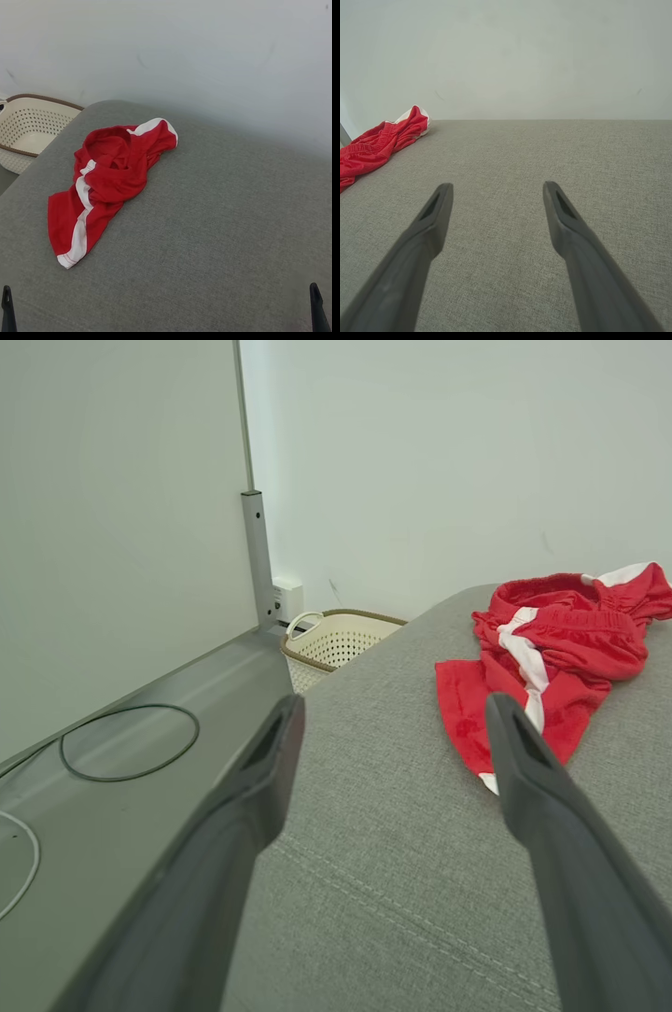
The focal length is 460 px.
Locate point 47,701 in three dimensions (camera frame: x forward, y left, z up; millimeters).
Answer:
(726, 438, -39)

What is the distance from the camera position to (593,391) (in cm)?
55.3

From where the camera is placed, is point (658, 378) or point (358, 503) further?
point (358, 503)

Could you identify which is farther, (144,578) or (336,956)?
(144,578)

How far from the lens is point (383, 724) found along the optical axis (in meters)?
0.331

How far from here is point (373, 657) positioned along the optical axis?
425 mm

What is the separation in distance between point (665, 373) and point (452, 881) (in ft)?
2.154

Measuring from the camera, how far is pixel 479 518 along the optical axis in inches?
28.32

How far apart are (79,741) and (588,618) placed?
2.754 ft

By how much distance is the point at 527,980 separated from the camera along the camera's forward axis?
0.193 m

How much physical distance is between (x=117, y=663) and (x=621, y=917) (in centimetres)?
85.2

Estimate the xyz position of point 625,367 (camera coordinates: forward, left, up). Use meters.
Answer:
(0.520, -0.371, 0.399)

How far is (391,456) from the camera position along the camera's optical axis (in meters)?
0.774

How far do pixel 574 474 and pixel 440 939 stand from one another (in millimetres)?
644

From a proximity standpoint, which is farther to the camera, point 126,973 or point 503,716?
point 503,716

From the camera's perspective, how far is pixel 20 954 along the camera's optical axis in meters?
0.524

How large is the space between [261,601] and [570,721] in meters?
0.835

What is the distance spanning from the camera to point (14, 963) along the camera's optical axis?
51.6 cm

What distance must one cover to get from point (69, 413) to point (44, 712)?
43.3 centimetres

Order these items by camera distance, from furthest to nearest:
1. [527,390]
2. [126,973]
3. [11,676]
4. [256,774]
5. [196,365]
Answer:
[196,365]
[11,676]
[527,390]
[256,774]
[126,973]

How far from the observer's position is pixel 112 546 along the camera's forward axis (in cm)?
73.4

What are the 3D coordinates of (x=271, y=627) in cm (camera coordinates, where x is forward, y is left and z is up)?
(110.4, 15.4, 11.5)

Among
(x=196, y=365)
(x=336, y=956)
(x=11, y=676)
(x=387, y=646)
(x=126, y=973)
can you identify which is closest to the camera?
(x=126, y=973)
